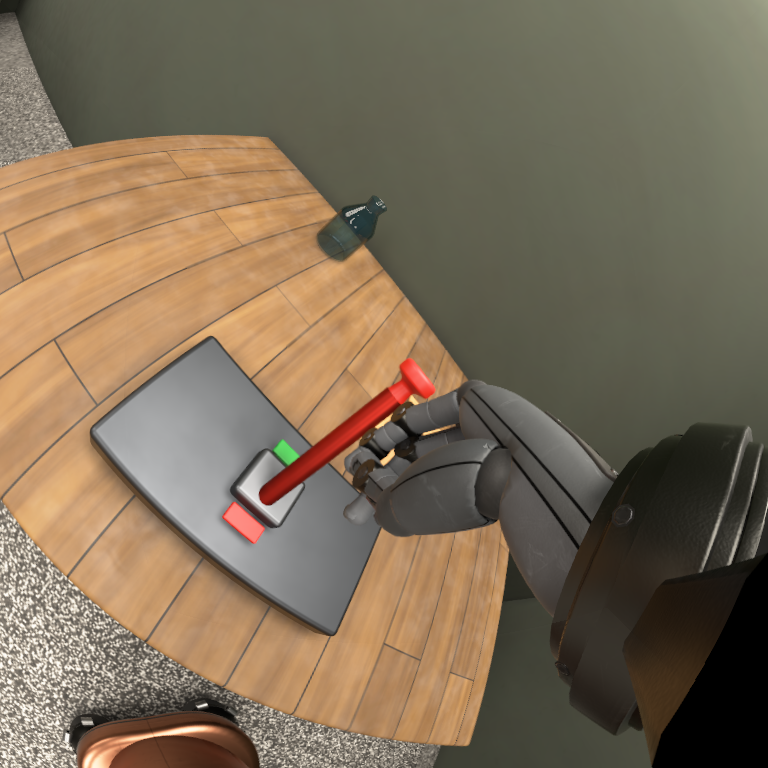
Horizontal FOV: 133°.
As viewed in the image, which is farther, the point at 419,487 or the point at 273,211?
the point at 273,211

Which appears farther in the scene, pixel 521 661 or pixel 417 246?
pixel 521 661

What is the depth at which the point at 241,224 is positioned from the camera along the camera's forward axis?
1.606ft

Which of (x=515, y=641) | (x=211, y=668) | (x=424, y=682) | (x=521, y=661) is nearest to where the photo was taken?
(x=211, y=668)

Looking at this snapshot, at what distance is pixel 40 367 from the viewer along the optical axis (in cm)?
19.6

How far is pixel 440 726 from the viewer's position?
32.5 centimetres

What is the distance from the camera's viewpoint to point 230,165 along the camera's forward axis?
52.5 centimetres

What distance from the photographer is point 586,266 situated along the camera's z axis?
63.7 centimetres

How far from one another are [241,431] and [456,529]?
0.286 metres

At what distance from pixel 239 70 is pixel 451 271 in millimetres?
862

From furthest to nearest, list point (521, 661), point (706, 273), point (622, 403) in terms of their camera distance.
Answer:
point (521, 661), point (622, 403), point (706, 273)

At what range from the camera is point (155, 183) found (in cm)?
37.1

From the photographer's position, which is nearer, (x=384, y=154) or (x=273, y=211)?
(x=273, y=211)

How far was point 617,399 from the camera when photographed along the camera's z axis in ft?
2.554

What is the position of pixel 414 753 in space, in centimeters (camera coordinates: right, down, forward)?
(15.0, 181.7, 88.0)

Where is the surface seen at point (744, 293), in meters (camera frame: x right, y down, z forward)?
(0.949, -0.238, 0.469)

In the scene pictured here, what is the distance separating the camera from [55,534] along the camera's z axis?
16.0 cm

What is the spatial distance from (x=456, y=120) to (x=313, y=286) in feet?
1.622

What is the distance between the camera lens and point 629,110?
0.393 m

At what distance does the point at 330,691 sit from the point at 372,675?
7.0 centimetres

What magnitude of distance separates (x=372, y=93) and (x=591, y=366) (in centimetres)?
87.9

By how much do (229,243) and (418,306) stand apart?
1.682ft

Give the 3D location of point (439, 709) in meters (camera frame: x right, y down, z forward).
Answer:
(0.090, 0.528, 0.345)
